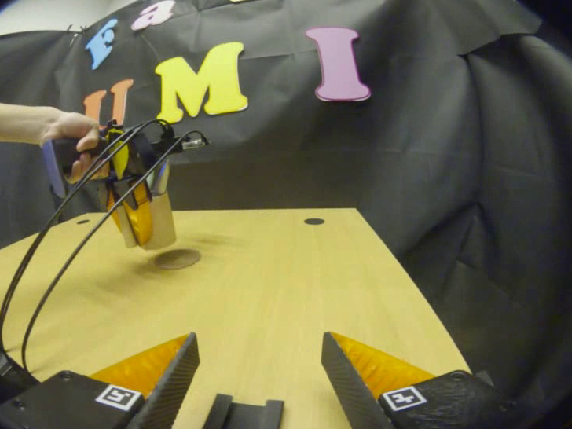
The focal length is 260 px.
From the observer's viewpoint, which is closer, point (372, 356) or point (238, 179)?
point (372, 356)

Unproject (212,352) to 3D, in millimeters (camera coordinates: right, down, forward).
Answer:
(-74, 162, 217)

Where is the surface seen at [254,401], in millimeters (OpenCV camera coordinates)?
(-22, 177, 154)

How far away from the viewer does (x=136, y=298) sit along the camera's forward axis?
0.310m

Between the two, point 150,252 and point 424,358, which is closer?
point 424,358

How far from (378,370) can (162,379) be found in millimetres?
101

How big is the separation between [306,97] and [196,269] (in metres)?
0.599

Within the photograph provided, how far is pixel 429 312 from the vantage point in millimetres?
260

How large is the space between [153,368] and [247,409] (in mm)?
101

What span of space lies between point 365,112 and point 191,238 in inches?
24.26

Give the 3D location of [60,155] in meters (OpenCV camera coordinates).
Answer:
(-0.285, -0.094, 0.217)

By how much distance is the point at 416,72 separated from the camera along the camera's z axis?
0.587 meters

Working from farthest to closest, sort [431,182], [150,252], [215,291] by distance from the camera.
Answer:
[431,182] → [150,252] → [215,291]

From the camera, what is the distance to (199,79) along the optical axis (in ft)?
2.283

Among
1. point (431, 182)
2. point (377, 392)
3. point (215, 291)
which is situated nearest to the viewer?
point (377, 392)

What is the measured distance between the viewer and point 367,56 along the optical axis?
0.593m

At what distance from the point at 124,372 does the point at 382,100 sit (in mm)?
815

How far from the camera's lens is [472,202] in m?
0.653

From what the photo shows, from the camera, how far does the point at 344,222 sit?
646 millimetres

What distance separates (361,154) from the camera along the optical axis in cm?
69.9

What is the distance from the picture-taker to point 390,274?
14.48 inches

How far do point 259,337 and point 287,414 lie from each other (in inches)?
4.47

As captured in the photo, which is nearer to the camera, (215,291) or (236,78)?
(215,291)
